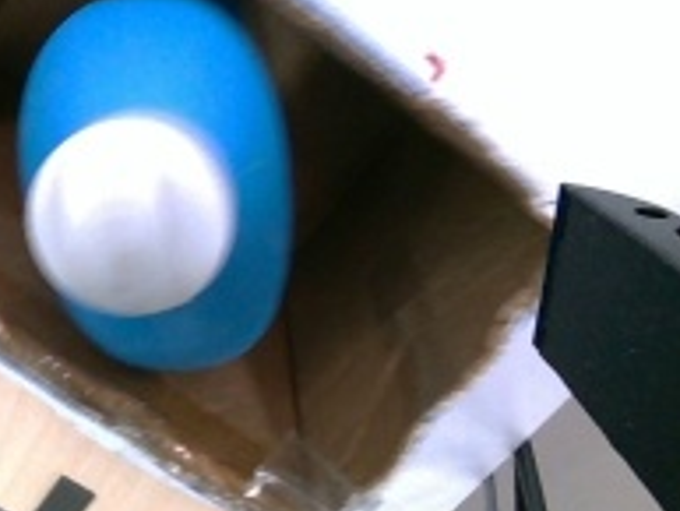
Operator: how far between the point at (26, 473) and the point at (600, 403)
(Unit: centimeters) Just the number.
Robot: 34
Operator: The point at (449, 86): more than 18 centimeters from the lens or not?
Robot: yes
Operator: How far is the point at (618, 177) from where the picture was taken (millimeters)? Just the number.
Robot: 335
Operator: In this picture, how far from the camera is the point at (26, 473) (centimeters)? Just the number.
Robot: 37
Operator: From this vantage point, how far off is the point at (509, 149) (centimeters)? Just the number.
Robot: 33
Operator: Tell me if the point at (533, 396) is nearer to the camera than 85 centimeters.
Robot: yes
